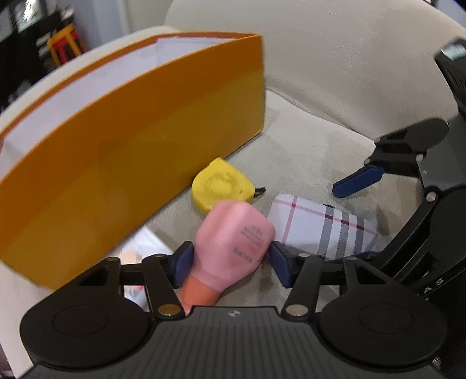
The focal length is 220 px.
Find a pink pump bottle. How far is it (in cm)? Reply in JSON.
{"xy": [233, 238], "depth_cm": 12.3}
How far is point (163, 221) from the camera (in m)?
0.179
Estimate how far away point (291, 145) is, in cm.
23.8
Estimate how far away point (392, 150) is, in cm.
15.1
